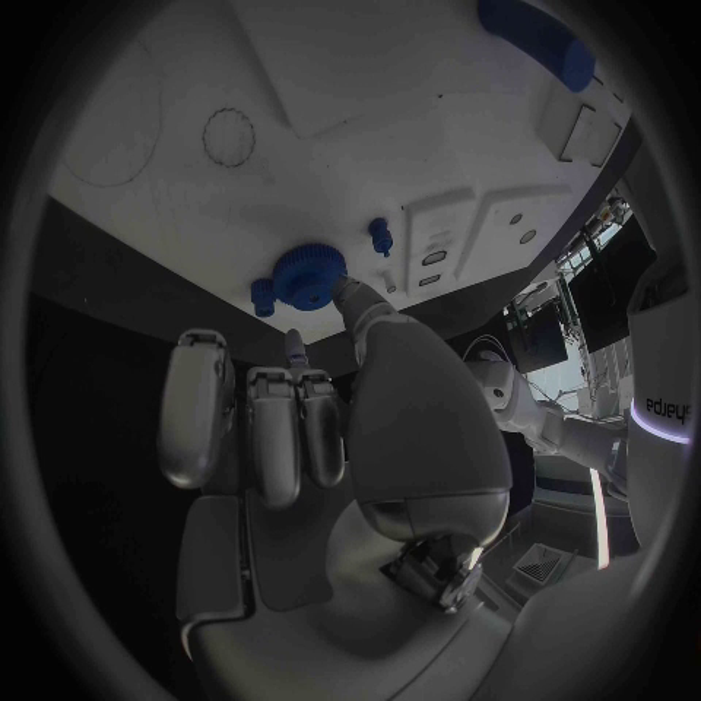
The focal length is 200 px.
The small blue peg located at x=380, y=232 appears at a camera distance of 0.122 m.
Measured from the camera, the farther of point x=460, y=246 and the wheel located at x=308, y=272 is point x=460, y=246.
Along the camera's viewing axis, the board located at x=365, y=132 is 0.070 m out.
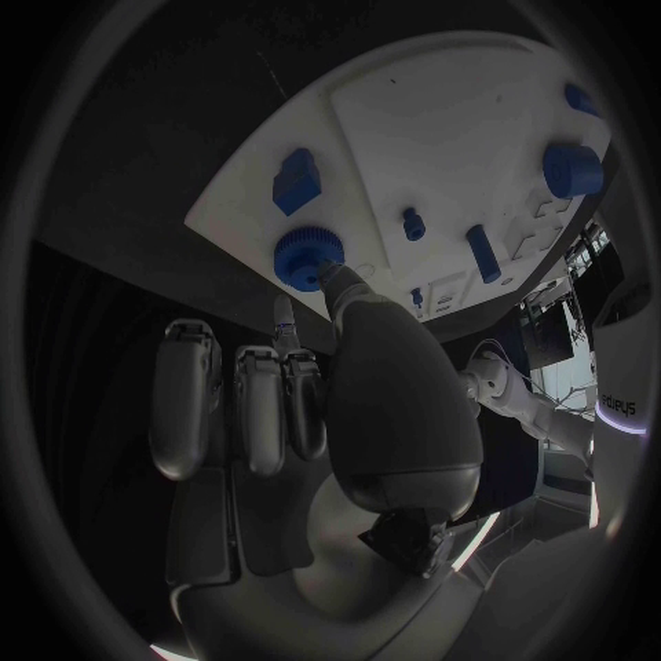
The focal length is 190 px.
The round blue knob located at x=311, y=256 appears at a camera distance of 0.134 m.
Measured from the camera, the farther of point x=167, y=288 and point x=193, y=243 is point x=167, y=288.
Along the camera's viewing axis, point x=302, y=179 is 0.072 m out.
